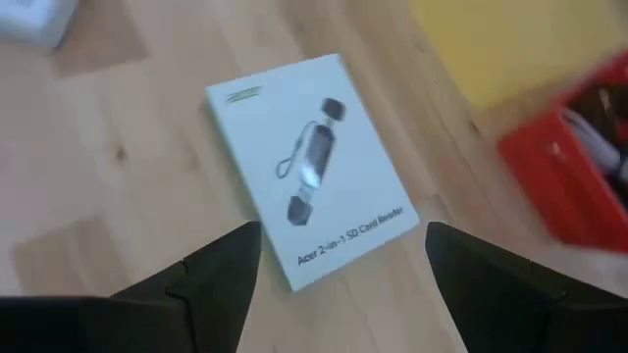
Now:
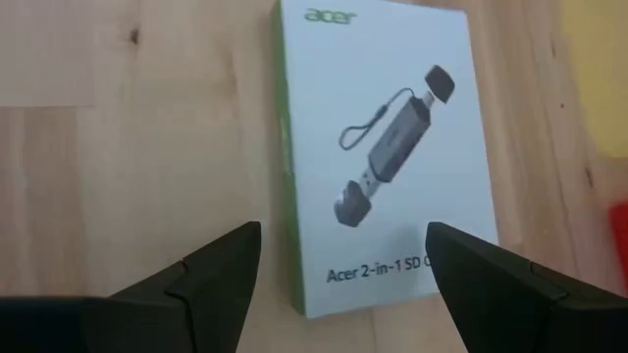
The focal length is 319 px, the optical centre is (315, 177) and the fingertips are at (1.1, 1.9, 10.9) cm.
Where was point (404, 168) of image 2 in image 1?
[327, 175]
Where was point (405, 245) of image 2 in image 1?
[344, 224]
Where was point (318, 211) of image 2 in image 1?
[277, 222]
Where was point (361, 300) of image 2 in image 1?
[326, 270]
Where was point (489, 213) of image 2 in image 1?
[396, 183]
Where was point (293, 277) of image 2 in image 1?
[278, 269]
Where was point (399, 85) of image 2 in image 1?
[305, 121]
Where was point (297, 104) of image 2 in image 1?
[241, 159]
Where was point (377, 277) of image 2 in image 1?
[331, 251]
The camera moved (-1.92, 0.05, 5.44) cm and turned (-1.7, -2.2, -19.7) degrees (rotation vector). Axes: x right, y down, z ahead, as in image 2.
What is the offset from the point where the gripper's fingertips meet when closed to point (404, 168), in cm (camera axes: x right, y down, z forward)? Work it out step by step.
Match in image 1: (327, 175)
Lens distortion: small
Without the rotation = (327, 175) rotated by (1.7, 2.2, 19.7) degrees = (341, 172)
Shift in x = 341 − 404 = -63 px
Pixels from centre = 341 − 315 = 26 px
Depth = (focal length × move right − pixels from centre × move ahead) / shift = (319 × (-1.92) − 26 × 5.44) / (-63) = (-612.48 − 141.44) / (-63) = -753.92 / (-63) = 12.0 cm
Right of the camera = (x − centre x) × depth / focal length = (404 − 315) × 12.0 / 319 = 3.3 cm
Down from the camera = (y − centre y) × depth / focal length = (168 − 177) × 12.0 / 319 = -0.3 cm
From the fingertips = (right, down, depth) − fingertips = (3.3, -0.3, 12.0) − (1.1, 1.9, 10.9) = (2.2, -2.2, 1.1) cm
Would closing now pinch that exact spot? no
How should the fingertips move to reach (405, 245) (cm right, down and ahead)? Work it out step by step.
Match in image 1: (344, 224)
Lens distortion: small
Without the rotation = (344, 224) rotated by (1.7, 2.2, 19.7) degrees = (340, 224)
Shift in x = 340 − 405 = -65 px
Pixels from centre = 340 − 315 = 25 px
Depth = (focal length × move right − pixels from centre × move ahead) / shift = (319 × (-1.92) − 25 × 5.44) / (-65) = (-612.48 − 136) / (-65) = -748.48 / (-65) = 11.5 cm
Right of the camera = (x − centre x) × depth / focal length = (405 − 315) × 11.5 / 319 = 3.2 cm
Down from the camera = (y − centre y) × depth / focal length = (245 − 177) × 11.5 / 319 = 2.5 cm
From the fingertips = (right, down, depth) − fingertips = (3.2, 2.5, 11.5) − (1.1, 1.9, 10.9) = (2.1, 0.6, 0.6) cm
Would closing now pinch that exact spot? maybe
